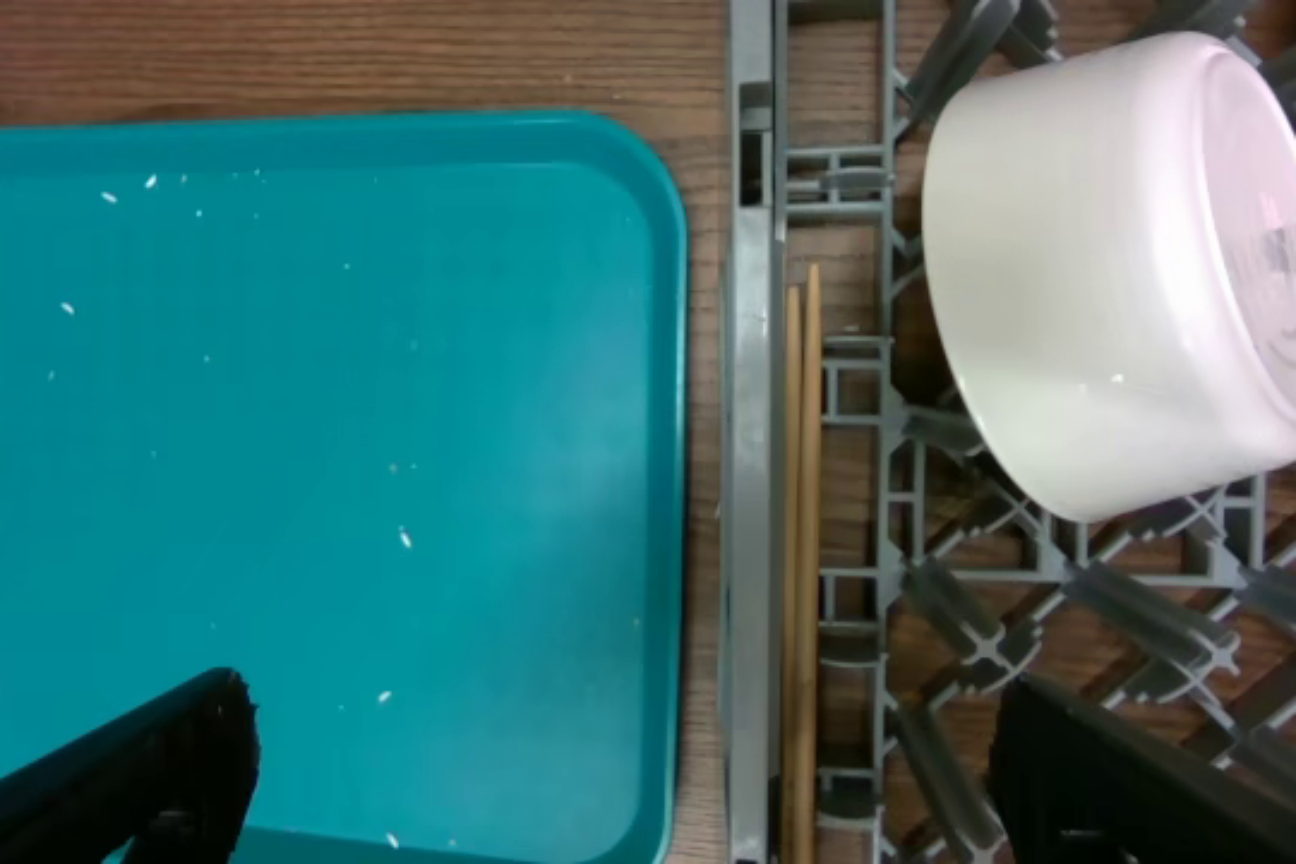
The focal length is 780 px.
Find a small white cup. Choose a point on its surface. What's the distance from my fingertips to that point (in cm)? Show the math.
Where the fingertips would meet: at (620, 715), depth ≈ 9.5 cm
Small white cup: at (1134, 286), depth ≈ 15.1 cm
Ahead = object depth - fingertip depth = 15.1 - 9.5 = 5.6 cm
Right of the fingertips ≈ 10.0 cm
Down from the fingertips ≈ -6.3 cm
Total distance = √(ahead² + right² + down²) = √(5.6² + 10.0² + (-6.3)²) = 13.1 cm
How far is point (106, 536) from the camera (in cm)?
33.0
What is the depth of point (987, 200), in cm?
16.7
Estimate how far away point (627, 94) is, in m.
0.291
